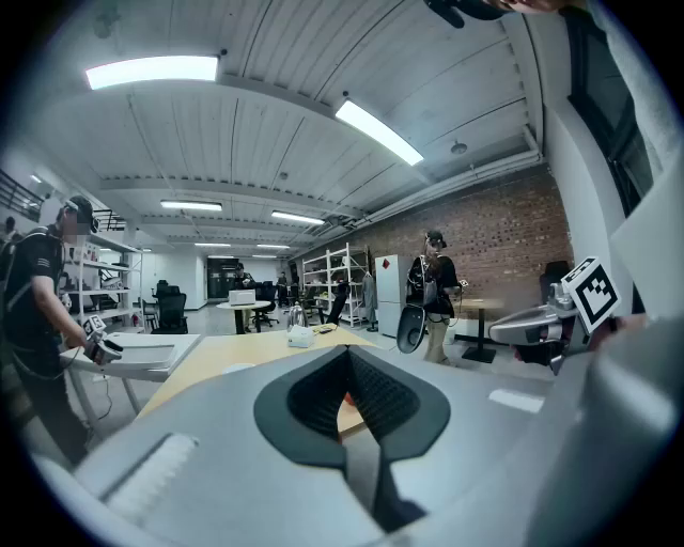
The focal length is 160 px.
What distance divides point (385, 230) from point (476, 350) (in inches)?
117.67

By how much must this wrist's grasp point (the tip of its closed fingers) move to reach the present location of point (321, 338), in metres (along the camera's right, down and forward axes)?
(-0.150, 0.399, 0.891)

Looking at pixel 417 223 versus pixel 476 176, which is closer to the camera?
pixel 476 176

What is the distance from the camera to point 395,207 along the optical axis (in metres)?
2.999

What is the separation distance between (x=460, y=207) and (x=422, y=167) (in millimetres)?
943

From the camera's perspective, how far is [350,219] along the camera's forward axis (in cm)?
430.1

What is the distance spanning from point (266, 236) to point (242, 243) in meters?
0.889

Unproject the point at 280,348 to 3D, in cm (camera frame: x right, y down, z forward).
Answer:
(-35.2, 45.0, 82.2)

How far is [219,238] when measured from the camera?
4.692 m

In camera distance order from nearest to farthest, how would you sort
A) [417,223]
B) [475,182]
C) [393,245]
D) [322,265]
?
1. [475,182]
2. [417,223]
3. [393,245]
4. [322,265]

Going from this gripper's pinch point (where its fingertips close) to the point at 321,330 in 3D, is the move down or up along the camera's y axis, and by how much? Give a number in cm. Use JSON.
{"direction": "down", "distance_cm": 39.6}

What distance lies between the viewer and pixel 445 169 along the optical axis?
87.79 inches

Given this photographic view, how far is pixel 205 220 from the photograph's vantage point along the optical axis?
11.311ft

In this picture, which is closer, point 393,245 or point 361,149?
point 361,149

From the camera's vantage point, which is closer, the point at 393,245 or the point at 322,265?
the point at 393,245

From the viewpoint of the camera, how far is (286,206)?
11.601 ft

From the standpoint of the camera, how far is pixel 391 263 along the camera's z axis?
9.244 feet

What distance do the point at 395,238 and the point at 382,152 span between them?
1.883m

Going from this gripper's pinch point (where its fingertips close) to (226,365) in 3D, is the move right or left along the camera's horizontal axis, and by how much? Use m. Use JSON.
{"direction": "left", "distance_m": 0.540}

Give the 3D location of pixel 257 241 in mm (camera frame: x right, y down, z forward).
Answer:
(-3049, -967, 5295)

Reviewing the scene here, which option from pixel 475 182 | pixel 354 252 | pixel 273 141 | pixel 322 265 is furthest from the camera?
pixel 322 265

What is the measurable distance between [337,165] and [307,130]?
0.778 meters

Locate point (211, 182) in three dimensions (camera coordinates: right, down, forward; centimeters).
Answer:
(-226.3, -149.7, 211.1)

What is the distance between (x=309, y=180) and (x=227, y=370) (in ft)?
9.451

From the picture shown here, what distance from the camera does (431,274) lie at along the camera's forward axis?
1.258 meters

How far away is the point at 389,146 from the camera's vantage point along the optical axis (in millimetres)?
1438

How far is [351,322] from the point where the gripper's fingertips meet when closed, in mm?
3641
